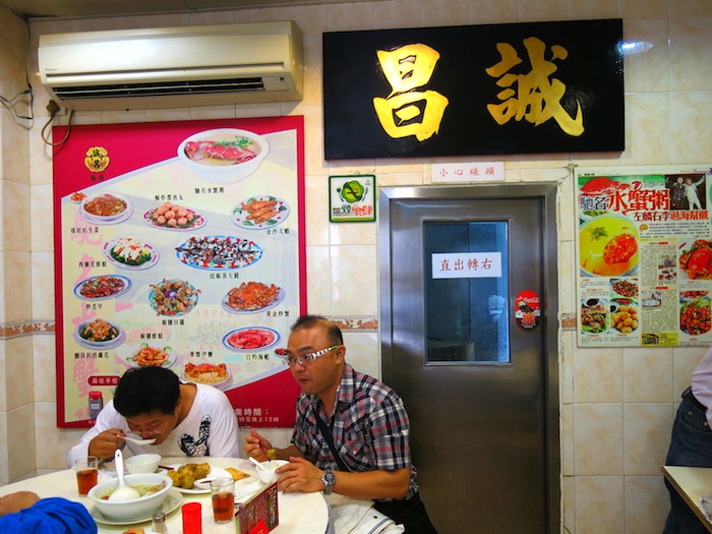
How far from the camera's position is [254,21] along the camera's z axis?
8.91 ft

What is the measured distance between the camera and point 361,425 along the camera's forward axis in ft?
6.88

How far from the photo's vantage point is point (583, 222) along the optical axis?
2611 mm

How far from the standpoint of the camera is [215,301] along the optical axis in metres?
2.74

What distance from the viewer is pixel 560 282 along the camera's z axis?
2633 mm

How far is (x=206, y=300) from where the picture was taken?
2744mm

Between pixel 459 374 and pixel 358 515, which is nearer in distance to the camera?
pixel 358 515

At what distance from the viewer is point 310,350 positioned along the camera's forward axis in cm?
209

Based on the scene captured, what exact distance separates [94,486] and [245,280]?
47.5 inches

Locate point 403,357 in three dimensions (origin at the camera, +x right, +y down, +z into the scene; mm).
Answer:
(245, 469, 2729)

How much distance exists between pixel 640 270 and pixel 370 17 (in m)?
1.85

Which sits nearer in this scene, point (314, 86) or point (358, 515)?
point (358, 515)

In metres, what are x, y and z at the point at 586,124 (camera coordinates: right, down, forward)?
(1.12, -0.69, 2.57)

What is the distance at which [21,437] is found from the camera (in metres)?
2.72

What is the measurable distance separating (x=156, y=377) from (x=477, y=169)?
1774 millimetres

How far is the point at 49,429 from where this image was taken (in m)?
2.81

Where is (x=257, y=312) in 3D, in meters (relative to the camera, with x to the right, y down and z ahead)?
(-0.51, 0.24, 2.72)

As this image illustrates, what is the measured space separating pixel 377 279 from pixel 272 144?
0.88m

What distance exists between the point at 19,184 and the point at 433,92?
2.19m

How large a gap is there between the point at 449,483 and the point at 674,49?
2.44 metres
